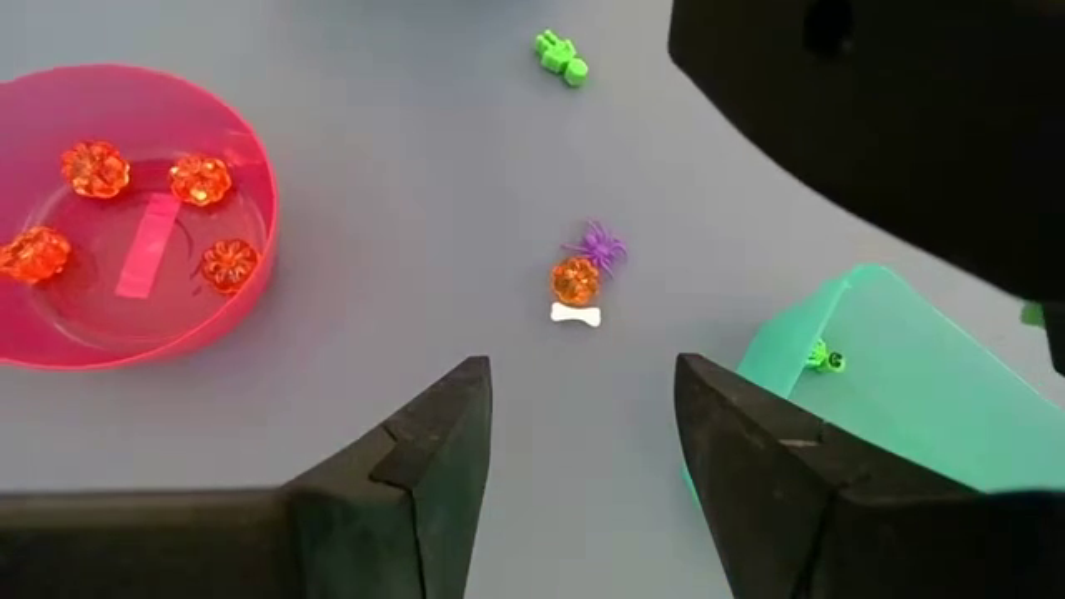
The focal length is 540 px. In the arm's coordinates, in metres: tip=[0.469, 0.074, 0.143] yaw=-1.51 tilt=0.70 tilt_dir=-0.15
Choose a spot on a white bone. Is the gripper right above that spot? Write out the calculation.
White bone: pixel (563, 313)
Going straight down, the gripper lands at: (498, 439)
Gap right in the picture ~ 0.030 m
Gap up in the picture ~ 0.059 m
Picture right, in the arm's axes = (cos(yaw), sin(yaw)) = (cos(-1.51), sin(-1.51)) = (0.061, -0.998)
Picture up, in the arm's axes = (-sin(yaw), cos(yaw)) = (0.998, 0.061)
Move = gap right * picture right + gap up * picture up = 0.030 * (0.061, -0.998) + 0.059 * (0.998, 0.061) = (0.061, -0.026) m
Target = tip + move = (0.469, 0.074) + (0.061, -0.026) = (0.530, 0.048) m
Distance to move = sqrt(0.061**2 + (-0.026)**2) = 0.066 m
Lined up (within 0.02 m)? 0.066 >= 0.02, so no
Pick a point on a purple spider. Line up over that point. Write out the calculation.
Purple spider: pixel (601, 248)
Going straight down, the gripper lands at: (498, 439)
Gap right in the picture ~ 0.051 m
Gap up in the picture ~ 0.096 m
Picture right, in the arm's axes = (cos(yaw), sin(yaw)) = (cos(-1.51), sin(-1.51)) = (0.061, -0.998)
Picture up, in the arm's axes = (-sin(yaw), cos(yaw)) = (0.998, 0.061)
Move = gap right * picture right + gap up * picture up = 0.051 * (0.061, -0.998) + 0.096 * (0.998, 0.061) = (0.099, -0.045) m
Target = tip + move = (0.469, 0.074) + (0.099, -0.045) = (0.568, 0.029) m
Distance to move = sqrt(0.099**2 + (-0.045)**2) = 0.109 m
Lined up before moving (within 0.02 m)? 0.109 >= 0.02, so no
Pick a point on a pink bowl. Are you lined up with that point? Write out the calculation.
Pink bowl: pixel (75, 326)
Going straight down, the gripper lands at: (498, 439)
Gap right in the picture ~ -0.176 m
Gap up in the picture ~ 0.041 m
Picture right, in the arm's axes = (cos(yaw), sin(yaw)) = (cos(-1.51), sin(-1.51)) = (0.061, -0.998)
Picture up, in the arm's axes = (-sin(yaw), cos(yaw)) = (0.998, 0.061)
Move = gap right * picture right + gap up * picture up = -0.176 * (0.061, -0.998) + 0.041 * (0.998, 0.061) = (0.030, 0.178) m
Target = tip + move = (0.469, 0.074) + (0.030, 0.178) = (0.499, 0.252) m
Distance to move = sqrt(0.030**2 + 0.178**2) = 0.181 m
Lined up (within 0.02 m)? 0.181 >= 0.02, so no
